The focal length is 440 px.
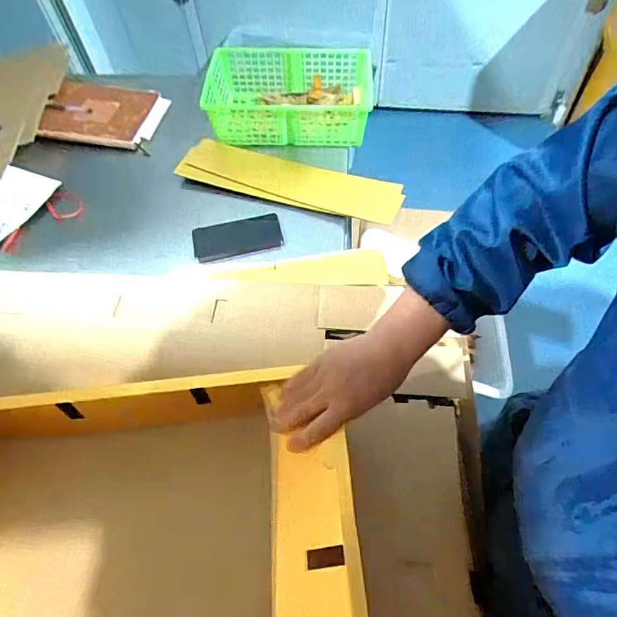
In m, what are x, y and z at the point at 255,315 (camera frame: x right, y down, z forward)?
(-0.073, 0.011, 0.616)

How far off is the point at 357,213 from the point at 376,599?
29.87 inches

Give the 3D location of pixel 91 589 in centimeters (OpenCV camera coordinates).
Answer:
(-24.0, 31.2, 48.8)

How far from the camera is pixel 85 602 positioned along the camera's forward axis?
1.577 ft

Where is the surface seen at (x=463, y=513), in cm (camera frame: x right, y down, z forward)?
(17.0, 22.6, 46.8)

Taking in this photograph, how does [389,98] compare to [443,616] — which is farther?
[389,98]

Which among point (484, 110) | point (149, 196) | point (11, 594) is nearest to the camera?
point (11, 594)

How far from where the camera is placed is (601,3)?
1.592m

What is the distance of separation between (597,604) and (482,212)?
0.968 ft

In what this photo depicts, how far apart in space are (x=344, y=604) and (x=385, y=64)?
199.0 cm

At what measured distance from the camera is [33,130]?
3.056 ft

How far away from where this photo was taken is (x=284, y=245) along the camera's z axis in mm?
797

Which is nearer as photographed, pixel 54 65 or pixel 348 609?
pixel 348 609

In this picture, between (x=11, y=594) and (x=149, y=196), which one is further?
(x=149, y=196)

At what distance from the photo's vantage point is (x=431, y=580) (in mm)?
437

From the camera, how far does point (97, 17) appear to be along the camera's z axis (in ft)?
6.196

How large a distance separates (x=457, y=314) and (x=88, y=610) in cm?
50.1

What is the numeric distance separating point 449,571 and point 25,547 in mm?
461

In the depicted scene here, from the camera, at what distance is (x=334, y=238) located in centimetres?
81.6

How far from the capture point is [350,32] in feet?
5.733

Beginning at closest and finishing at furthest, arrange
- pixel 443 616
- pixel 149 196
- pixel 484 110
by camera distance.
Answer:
pixel 443 616 < pixel 149 196 < pixel 484 110

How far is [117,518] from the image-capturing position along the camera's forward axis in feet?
1.756

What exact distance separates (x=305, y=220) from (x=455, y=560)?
58.8cm
